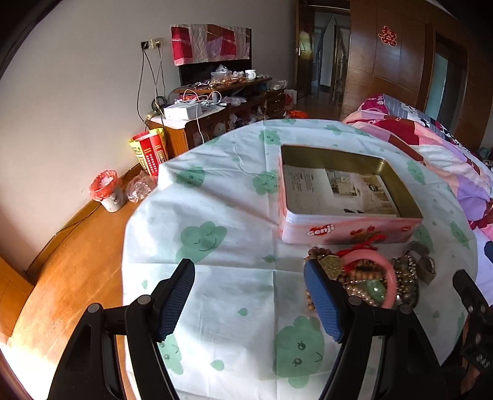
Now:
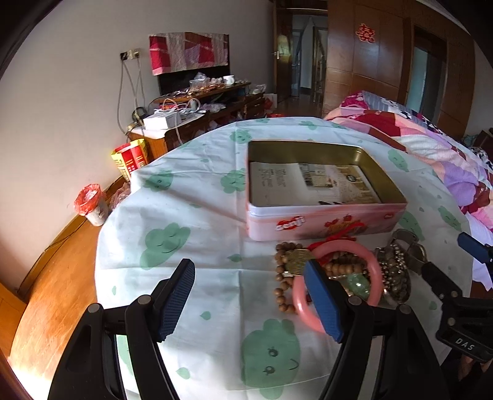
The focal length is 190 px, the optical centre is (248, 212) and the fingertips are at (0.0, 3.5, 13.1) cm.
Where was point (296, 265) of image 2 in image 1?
[327, 269]
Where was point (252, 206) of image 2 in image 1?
[288, 212]
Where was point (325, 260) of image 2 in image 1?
[351, 266]
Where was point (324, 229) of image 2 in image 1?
[349, 236]
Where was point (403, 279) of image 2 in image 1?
[413, 288]
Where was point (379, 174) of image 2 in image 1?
[399, 187]
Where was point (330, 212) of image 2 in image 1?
[356, 222]
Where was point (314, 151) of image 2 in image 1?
[340, 158]
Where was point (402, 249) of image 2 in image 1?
[414, 260]
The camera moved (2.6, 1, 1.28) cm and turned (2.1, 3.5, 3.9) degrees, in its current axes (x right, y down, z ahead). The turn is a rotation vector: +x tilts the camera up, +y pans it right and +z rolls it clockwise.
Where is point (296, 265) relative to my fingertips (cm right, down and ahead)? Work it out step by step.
Same point in image 1: (327, 269)
Lens distortion: too large to triangulate
Estimated depth ≈ 14.0 cm
Right of the camera ≈ 3.7 cm
Down from the camera ≈ 4.1 cm
Offset = (right, down, depth) - fingertips = (3.7, 4.1, 14.0) - (0.0, 3.5, 13.1) = (3.7, 0.6, 0.9) cm
Would the fingertips close on that exact spot? maybe
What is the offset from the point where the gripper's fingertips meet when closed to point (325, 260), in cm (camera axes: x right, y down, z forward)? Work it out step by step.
Same point in image 1: (351, 266)
Lens distortion: too large to triangulate
Estimated depth ≈ 14.0 cm
Right of the camera ≈ 6.1 cm
Down from the camera ≈ 3.8 cm
Offset = (right, down, depth) - fingertips = (6.1, 3.8, 14.0) - (0.0, 3.5, 13.1) = (6.1, 0.3, 0.9) cm
Would the fingertips close on that exact spot? no
